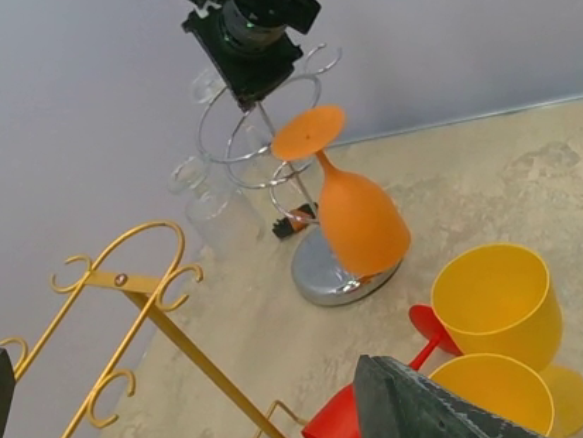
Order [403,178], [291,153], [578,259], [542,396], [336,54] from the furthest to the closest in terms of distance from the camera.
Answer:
1. [336,54]
2. [403,178]
3. [578,259]
4. [291,153]
5. [542,396]

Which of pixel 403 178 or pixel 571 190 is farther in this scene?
pixel 403 178

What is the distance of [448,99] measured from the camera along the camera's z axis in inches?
37.13

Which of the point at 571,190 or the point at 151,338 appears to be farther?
the point at 151,338

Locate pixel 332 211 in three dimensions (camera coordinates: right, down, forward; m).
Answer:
(0.039, -0.007, 0.628)

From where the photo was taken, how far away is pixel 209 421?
2.337ft

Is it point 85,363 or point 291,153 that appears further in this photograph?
point 85,363

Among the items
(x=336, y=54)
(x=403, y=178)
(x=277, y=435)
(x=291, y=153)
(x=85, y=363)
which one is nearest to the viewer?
(x=277, y=435)

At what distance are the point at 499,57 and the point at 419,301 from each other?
0.372m

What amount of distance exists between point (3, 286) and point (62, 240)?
0.340 feet

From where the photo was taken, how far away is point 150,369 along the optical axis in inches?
32.84

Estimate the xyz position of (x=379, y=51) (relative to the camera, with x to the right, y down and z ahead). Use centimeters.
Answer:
(12.1, -24.0, 92.0)

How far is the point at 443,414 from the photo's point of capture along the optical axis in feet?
0.332

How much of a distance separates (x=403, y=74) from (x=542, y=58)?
0.605 feet

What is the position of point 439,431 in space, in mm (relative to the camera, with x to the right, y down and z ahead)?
(23, 34, 97)

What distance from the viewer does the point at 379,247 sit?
637 mm

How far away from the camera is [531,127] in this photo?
817 mm

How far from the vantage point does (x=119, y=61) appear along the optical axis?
890mm

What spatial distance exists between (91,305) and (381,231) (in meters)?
0.418

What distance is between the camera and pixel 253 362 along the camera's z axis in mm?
750

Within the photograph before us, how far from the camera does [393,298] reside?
719 mm

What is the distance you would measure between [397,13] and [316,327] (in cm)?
44.1
